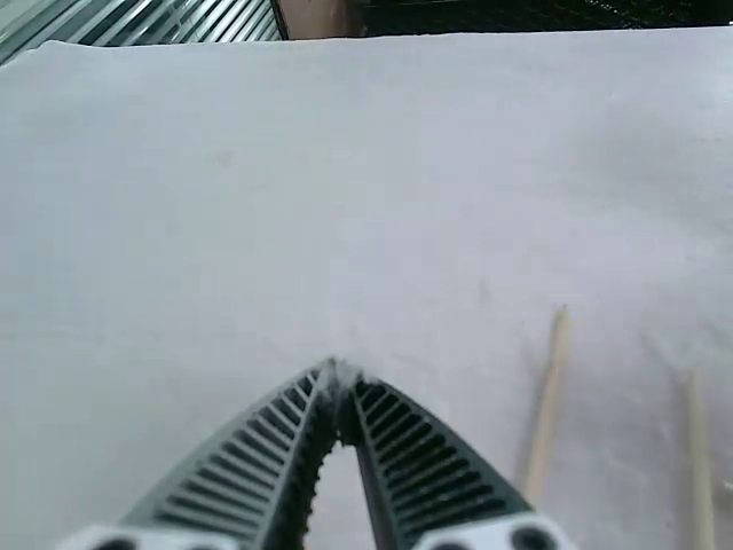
Prompt: Relative to the camera, is the spot at pixel <409, 61> farther off than the spot at pixel <540, 115>? (Y/N)
Response: Y

Prompt: Relative to the camera, is the spot at pixel <575, 67> farther off than the spot at pixel <457, 232>? (Y/N)
Response: Y

Prompt: Relative to the camera, is the spot at pixel <470, 178> farther off than the spot at pixel <557, 509>? (Y/N)
Response: Y

Prompt: At what distance from the camera does the spot at pixel <324, 285> appear? I need it in inches. Just the number.
Response: 9.3

Prompt: What is the Euclidean distance between the spot at pixel <557, 509> and the spot at pixel <324, 285>? I need it in inches. Just the number.
Response: 4.9

